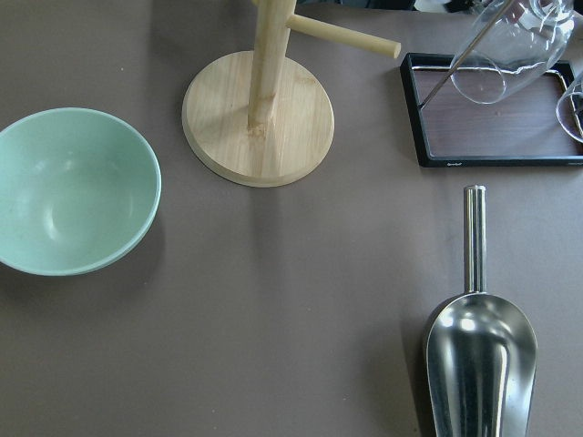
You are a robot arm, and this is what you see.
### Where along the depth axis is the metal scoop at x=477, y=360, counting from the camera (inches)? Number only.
13.8

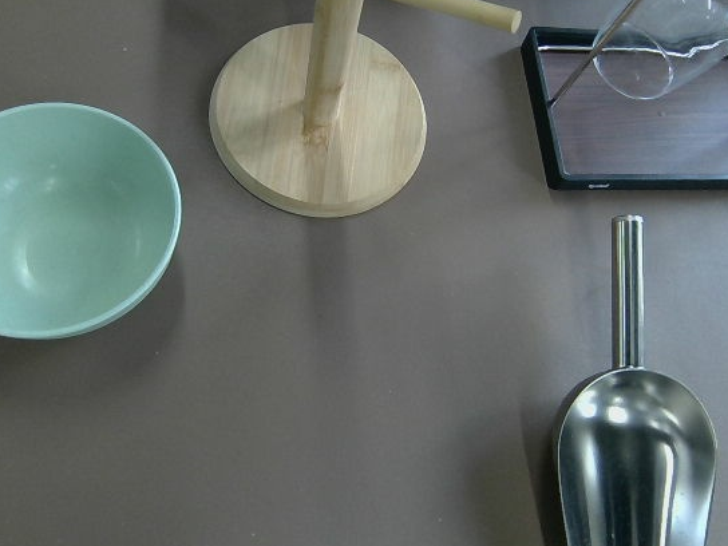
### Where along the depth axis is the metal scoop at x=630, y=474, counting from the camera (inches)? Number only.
14.2

